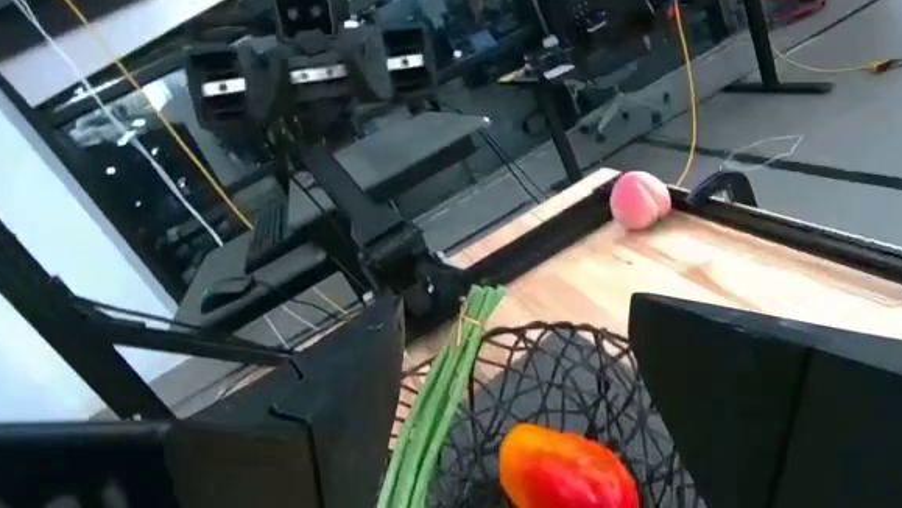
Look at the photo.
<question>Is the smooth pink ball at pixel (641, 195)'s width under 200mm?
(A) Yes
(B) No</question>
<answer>(A)</answer>
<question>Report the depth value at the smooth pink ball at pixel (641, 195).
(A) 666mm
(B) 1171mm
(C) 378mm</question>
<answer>(A)</answer>
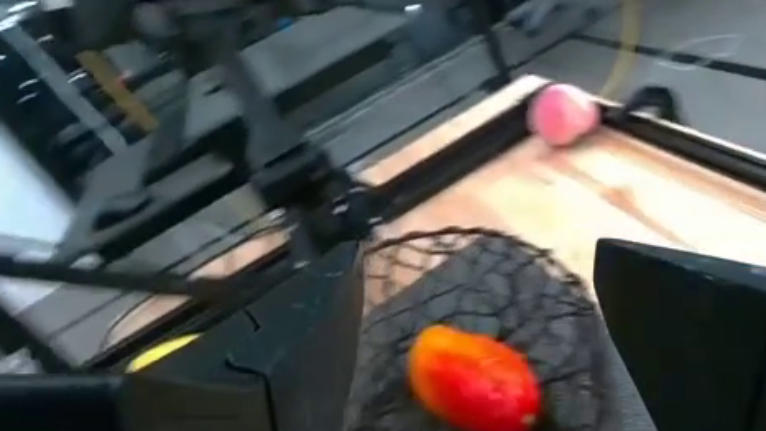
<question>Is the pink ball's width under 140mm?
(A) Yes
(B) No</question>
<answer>(A)</answer>
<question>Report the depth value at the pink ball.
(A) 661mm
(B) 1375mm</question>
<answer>(A)</answer>
